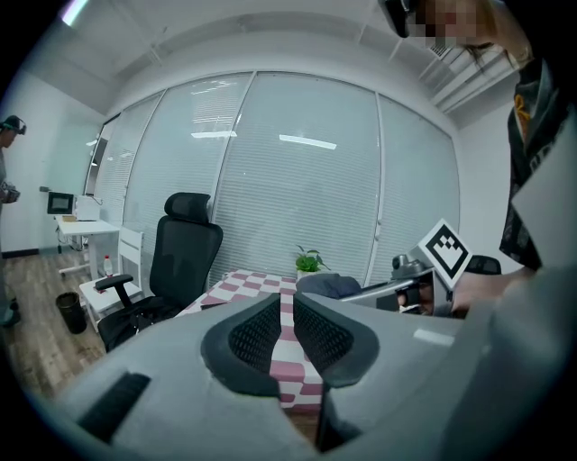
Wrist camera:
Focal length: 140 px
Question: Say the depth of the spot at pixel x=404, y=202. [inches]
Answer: 31.8

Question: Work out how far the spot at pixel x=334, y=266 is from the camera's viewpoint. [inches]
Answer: 32.9

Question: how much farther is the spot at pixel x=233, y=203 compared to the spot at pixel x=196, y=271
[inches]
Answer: 7.3

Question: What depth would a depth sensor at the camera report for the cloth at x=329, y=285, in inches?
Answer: 6.3

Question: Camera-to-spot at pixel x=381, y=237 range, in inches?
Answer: 32.0

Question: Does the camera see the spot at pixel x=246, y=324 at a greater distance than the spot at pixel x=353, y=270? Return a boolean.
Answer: false

